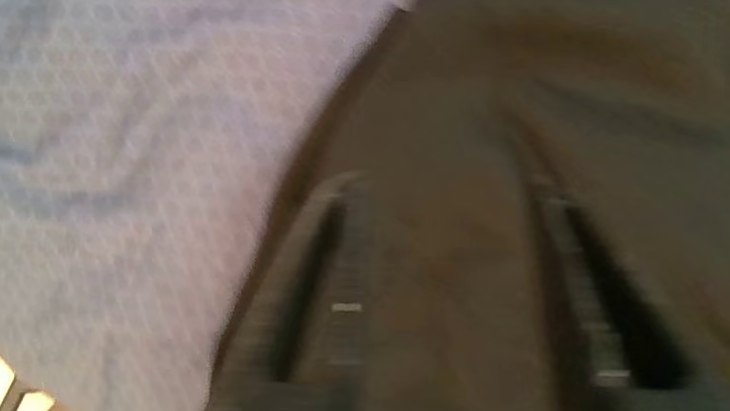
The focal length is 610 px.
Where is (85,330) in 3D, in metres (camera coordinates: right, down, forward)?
(-0.108, 0.049, 0.242)

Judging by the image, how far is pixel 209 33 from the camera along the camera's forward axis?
219mm

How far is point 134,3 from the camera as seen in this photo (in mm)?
223

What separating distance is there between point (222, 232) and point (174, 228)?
0.018 metres

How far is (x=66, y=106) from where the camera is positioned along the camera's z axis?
0.230 metres

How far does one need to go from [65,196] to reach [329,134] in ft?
0.343

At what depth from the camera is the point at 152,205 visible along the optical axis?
0.221 metres

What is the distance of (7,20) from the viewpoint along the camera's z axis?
23.4cm

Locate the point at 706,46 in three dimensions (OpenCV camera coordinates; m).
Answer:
(0.088, -0.041, 0.150)

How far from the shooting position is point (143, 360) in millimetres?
235

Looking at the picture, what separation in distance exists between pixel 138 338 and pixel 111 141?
0.241 ft

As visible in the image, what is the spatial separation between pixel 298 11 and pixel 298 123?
0.128ft

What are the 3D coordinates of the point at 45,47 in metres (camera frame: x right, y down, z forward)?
(-0.119, -0.059, 0.231)

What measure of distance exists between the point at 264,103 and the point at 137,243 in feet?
0.225

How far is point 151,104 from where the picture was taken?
0.729 ft

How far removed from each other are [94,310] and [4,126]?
79 mm

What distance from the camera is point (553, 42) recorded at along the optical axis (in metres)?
0.164

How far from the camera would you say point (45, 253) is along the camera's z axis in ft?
0.784
